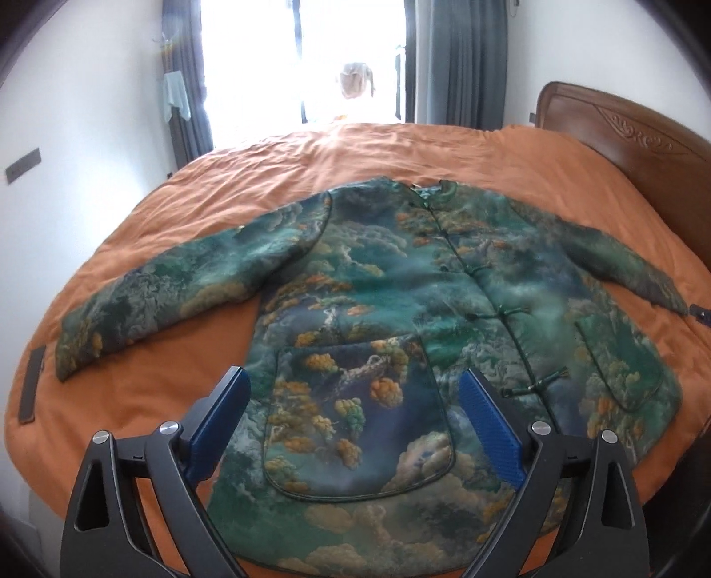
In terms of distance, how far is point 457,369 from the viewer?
8.48 inches

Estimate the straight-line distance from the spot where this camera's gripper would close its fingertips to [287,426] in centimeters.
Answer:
10.0

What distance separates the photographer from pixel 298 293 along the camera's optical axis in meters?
0.315

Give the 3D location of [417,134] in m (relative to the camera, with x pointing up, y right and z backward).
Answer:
(0.791, 0.320, -1.128)

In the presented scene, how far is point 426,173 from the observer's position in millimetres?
641

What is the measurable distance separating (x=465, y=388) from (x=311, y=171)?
2.249 feet

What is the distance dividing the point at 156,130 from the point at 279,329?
7.682 ft

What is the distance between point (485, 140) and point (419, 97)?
1286 mm

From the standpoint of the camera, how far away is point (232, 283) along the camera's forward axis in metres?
0.307

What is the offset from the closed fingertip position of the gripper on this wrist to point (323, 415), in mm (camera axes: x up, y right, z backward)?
(-54, -20, -64)

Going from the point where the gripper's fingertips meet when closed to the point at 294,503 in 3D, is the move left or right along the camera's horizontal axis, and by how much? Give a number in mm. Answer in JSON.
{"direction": "left", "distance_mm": 36}

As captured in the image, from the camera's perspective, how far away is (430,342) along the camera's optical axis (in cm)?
24.1

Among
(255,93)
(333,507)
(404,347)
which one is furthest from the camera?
(255,93)

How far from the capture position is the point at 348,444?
0.171 metres

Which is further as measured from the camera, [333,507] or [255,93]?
[255,93]

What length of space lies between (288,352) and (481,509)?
0.691ft

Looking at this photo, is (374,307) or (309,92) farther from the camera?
(309,92)

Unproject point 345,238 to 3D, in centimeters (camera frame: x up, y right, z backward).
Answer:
(8.5, -0.9, -38.8)

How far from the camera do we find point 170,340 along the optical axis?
0.271 m

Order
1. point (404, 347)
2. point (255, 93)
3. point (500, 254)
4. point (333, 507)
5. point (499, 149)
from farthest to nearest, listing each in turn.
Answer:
point (255, 93) > point (499, 149) > point (500, 254) > point (404, 347) > point (333, 507)

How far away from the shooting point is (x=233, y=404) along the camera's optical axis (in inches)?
3.55

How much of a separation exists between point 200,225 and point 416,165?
1.889 ft

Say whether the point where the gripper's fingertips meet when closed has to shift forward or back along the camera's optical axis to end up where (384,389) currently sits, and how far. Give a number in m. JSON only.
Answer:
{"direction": "forward", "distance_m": 0.075}

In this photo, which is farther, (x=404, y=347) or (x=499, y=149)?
(x=499, y=149)

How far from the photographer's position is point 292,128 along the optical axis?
1.204m

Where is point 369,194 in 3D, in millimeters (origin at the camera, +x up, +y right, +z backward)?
(185, 34, -464)

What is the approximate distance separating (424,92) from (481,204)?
7.100ft
